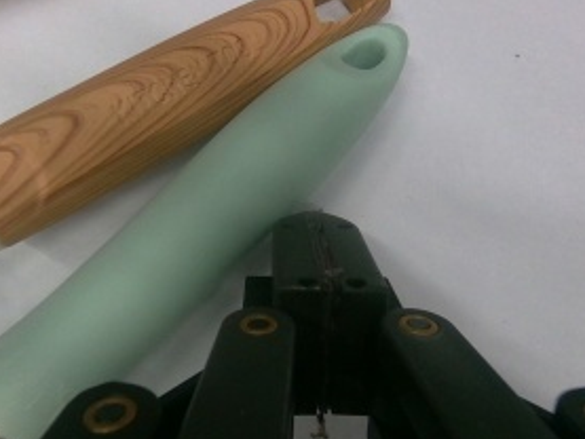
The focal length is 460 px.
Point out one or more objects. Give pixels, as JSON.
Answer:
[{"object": "wire whisk", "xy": [189, 254]}, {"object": "small mesh strainer", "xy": [157, 106]}]

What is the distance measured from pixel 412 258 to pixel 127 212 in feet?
0.24

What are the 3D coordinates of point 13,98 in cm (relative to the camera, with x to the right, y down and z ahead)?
(-7.3, -3.2, 11.7)

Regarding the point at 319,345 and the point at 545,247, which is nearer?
the point at 319,345

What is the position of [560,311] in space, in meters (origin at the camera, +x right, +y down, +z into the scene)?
(0.071, 0.024, 0.125)

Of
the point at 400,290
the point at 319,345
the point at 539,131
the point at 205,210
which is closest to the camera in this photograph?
the point at 319,345

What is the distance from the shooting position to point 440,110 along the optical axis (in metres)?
0.14

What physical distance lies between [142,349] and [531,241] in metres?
0.10

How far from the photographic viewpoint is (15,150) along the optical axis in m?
0.09

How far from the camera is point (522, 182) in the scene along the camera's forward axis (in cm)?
13.4

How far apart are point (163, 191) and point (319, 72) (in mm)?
47

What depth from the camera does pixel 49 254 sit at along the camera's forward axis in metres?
0.11

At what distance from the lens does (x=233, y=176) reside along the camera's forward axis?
101mm

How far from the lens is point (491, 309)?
0.12 m

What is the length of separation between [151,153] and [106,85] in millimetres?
17

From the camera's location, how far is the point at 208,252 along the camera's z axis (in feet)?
0.32

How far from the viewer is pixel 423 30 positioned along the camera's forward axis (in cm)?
14.4

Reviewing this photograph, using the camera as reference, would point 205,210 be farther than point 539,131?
No
